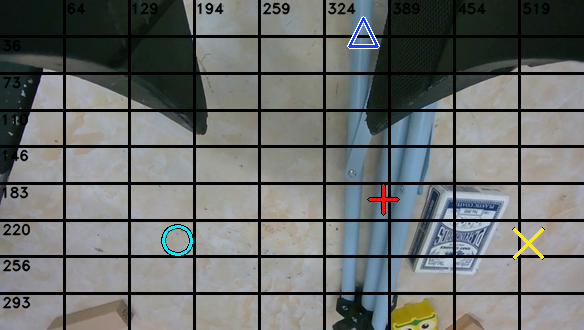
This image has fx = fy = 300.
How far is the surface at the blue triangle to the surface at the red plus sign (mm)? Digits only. 121
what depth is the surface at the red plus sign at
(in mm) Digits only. 229
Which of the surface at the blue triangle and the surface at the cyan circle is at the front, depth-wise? surface at the blue triangle
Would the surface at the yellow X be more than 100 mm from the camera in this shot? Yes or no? yes
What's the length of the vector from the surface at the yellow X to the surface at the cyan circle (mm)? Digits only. 355
